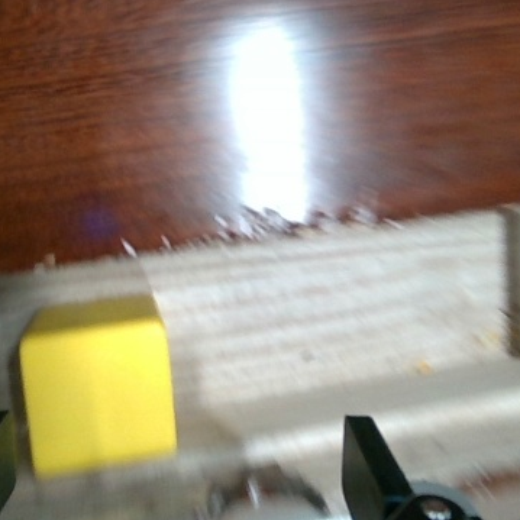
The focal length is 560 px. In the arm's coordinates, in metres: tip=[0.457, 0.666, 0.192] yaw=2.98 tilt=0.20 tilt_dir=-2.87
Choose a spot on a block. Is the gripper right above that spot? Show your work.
Block: at (96, 371)
Where the gripper would land: (170, 390)
Gap right in the picture ≈ -0.026 m
Gap up in the picture ≈ 0.010 m
Picture right, in the arm's axes = (cos(yaw), sin(yaw)) = (cos(2.98), sin(2.98)) = (-0.987, 0.161)
Picture up, in the arm's axes = (-sin(yaw), cos(yaw)) = (-0.161, -0.987)
Move = gap right · picture right + gap up · picture up = -0.026 · (-0.987, 0.161) + 0.010 · (-0.161, -0.987) = (0.024, -0.014) m
Target = tip + move = (0.457, 0.666) + (0.024, -0.014) = (0.481, 0.652) m
Length of the move = √(0.024² + (-0.014)²) = 0.028 m
Lined up (within 0.02 m)? 0.028 ≥ 0.02, so no
